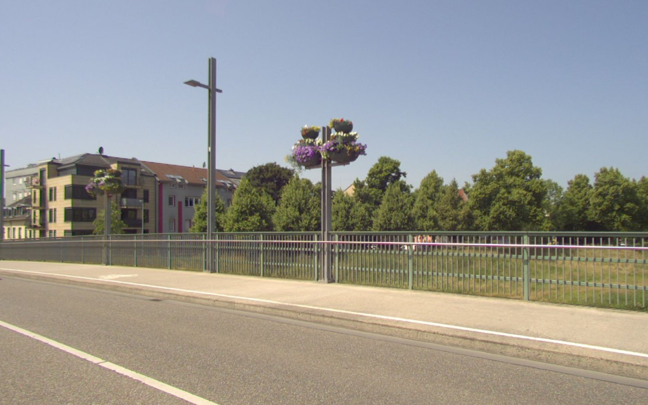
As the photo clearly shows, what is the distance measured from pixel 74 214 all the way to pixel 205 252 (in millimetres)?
46479

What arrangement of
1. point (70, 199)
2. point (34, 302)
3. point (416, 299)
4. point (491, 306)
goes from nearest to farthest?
point (34, 302), point (491, 306), point (416, 299), point (70, 199)

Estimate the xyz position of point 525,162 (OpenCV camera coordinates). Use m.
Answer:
(33.77, -6.49, 72.71)

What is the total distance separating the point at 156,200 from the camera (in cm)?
6102

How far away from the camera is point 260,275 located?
41.9 feet

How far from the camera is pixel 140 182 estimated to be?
5960 cm

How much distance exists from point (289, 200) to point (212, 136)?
35.2 metres

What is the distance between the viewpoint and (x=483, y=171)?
221 ft

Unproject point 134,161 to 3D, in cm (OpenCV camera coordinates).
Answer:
(-2769, -577, 6460)

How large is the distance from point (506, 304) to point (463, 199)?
2847cm

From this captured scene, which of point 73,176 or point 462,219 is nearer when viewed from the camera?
point 73,176

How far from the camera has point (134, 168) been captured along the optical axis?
59042mm

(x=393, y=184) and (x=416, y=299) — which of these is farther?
(x=393, y=184)

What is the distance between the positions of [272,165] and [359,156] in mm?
53898

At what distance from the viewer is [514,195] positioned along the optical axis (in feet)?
220

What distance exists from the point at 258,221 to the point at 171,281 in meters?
31.2

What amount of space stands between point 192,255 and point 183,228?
51.6 m

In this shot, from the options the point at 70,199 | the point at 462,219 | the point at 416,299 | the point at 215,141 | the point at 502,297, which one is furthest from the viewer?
the point at 462,219

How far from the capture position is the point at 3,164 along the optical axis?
28884 millimetres

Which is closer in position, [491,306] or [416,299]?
[491,306]

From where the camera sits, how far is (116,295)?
36.8ft

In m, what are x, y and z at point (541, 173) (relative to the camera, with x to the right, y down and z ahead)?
(37.04, -4.70, 73.55)

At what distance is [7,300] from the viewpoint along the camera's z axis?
10466 mm
